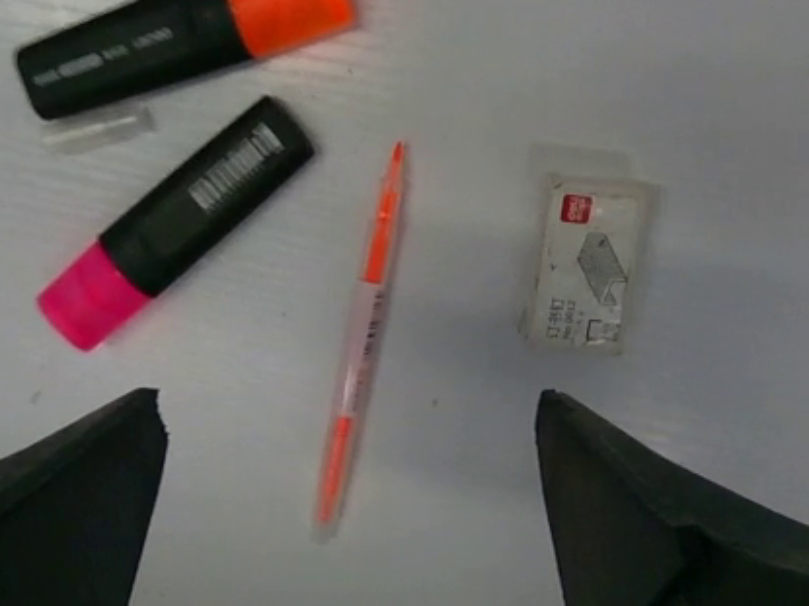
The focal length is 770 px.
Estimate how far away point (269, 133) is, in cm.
23.2
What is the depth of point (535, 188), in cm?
24.1
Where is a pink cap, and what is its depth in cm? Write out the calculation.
Location: (90, 303)
Edge pixels: (65, 273), (117, 328)
Size in pixels = √((117 - 65)² + (328 - 273)²) = 76 px
True size ≈ 2.4 cm
Depth = focal length × true size / size in pixels = 770 × 2.4 / 76 = 24.3 cm
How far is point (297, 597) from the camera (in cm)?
29.3
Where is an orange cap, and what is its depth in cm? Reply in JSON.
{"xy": [289, 0], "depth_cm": 21.7}
